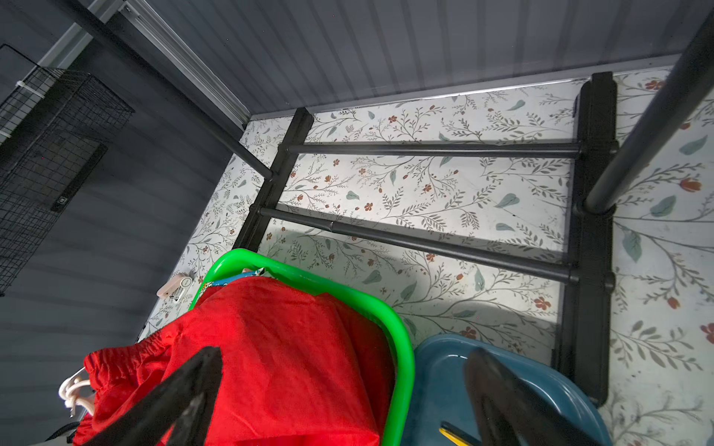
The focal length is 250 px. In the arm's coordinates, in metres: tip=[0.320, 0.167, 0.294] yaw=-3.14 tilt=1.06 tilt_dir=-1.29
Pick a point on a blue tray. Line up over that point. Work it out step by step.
Blue tray: at (440, 378)
Where the gripper would land: (443, 374)
Error right in the picture: about -0.004 m
Error up in the picture: about -0.004 m
Picture right, in the arm's axes = (cos(yaw), sin(yaw)) = (cos(-3.14), sin(-3.14)) = (-1.000, -0.002)
Picture up, in the arm's axes = (-sin(yaw), cos(yaw)) = (0.002, -1.000)
Move = error right * picture right + error up * picture up = -0.004 * (-1.000, -0.002) + (-0.004) * (0.002, -1.000) = (0.004, 0.004) m
Goal = tip + move = (0.320, 0.167) + (0.004, 0.004) = (0.324, 0.171) m
Distance to move = sqrt(0.004^2 + 0.004^2) = 0.006 m
Lined up before moving (within 0.02 m)? 0.006 < 0.02, so yes
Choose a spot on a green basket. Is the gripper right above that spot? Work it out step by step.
Green basket: at (401, 366)
Where the gripper would land: (443, 374)
Error right in the picture: about -0.028 m
Error up in the picture: about 0.005 m
Picture right, in the arm's axes = (cos(yaw), sin(yaw)) = (cos(-3.14), sin(-3.14)) = (-1.000, -0.002)
Picture up, in the arm's axes = (-sin(yaw), cos(yaw)) = (0.002, -1.000)
Move = error right * picture right + error up * picture up = -0.028 * (-1.000, -0.002) + 0.005 * (0.002, -1.000) = (0.028, -0.005) m
Goal = tip + move = (0.320, 0.167) + (0.028, -0.005) = (0.348, 0.162) m
Distance to move = sqrt(0.028^2 + (-0.005)^2) = 0.028 m
Lined up (within 0.02 m)? 0.028 >= 0.02, so no
